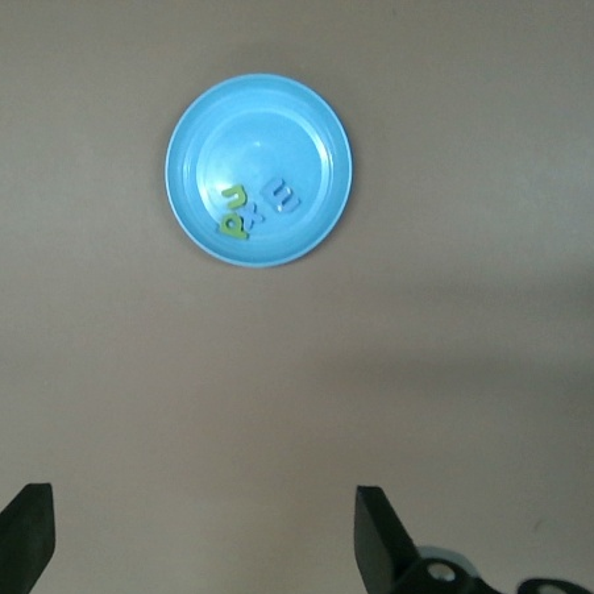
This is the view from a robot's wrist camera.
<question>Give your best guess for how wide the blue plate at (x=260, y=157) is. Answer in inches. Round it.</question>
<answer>~8 inches</answer>
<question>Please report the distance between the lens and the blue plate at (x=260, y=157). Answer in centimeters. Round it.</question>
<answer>~56 centimeters</answer>
